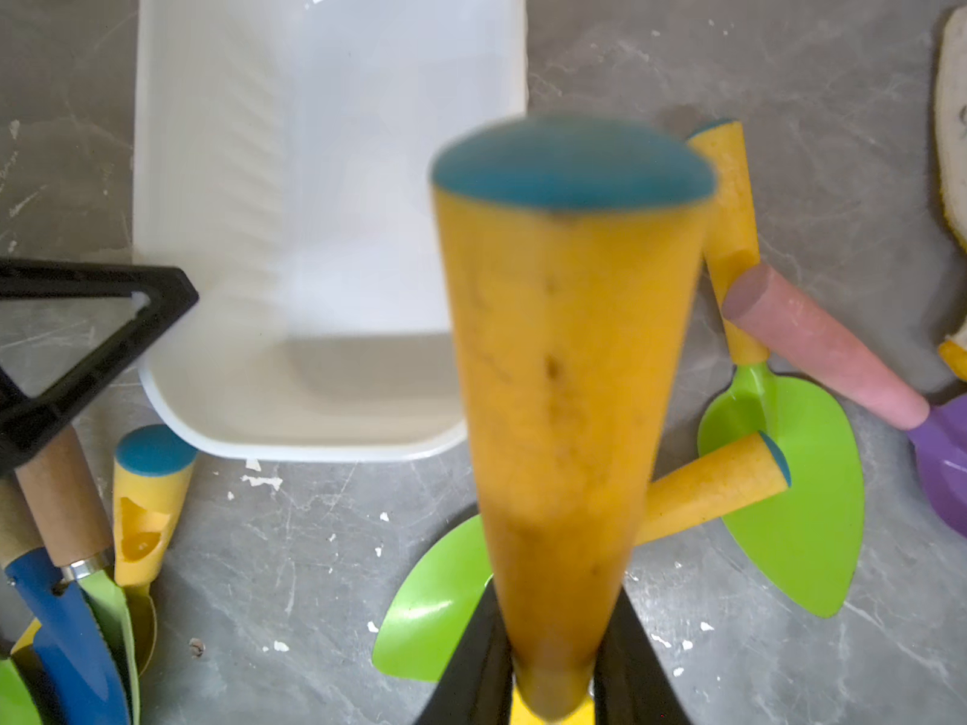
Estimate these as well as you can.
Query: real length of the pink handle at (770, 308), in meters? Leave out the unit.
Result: 0.11
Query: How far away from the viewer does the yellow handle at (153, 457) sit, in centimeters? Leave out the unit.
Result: 17
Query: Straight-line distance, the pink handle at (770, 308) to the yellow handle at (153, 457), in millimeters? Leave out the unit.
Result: 259
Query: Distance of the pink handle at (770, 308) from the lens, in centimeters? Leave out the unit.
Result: 16
